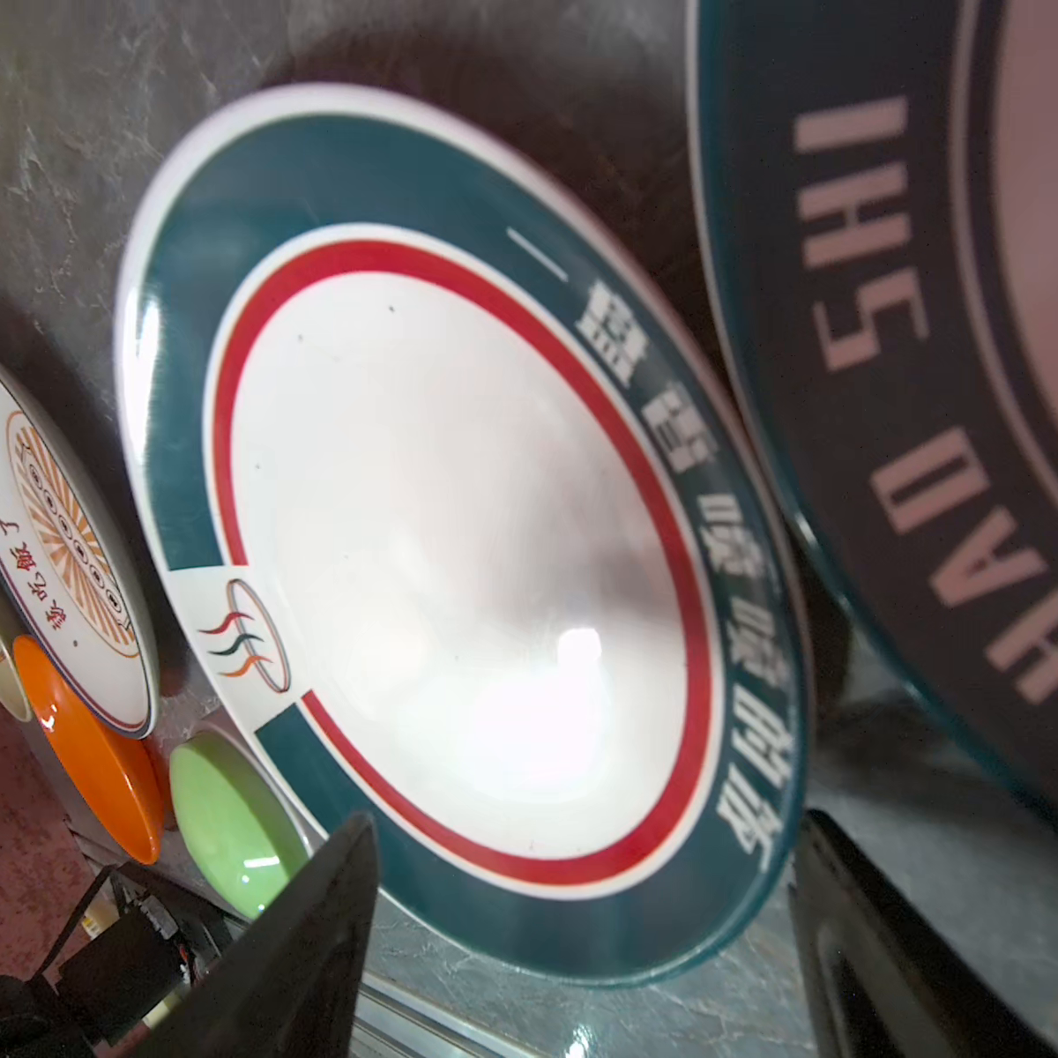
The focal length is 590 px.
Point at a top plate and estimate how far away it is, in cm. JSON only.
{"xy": [466, 538], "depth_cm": 11.9}
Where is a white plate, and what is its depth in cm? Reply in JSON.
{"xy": [49, 534], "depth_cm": 29.1}
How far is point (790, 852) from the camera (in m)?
0.093
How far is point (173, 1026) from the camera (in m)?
0.061
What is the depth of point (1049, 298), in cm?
6.6
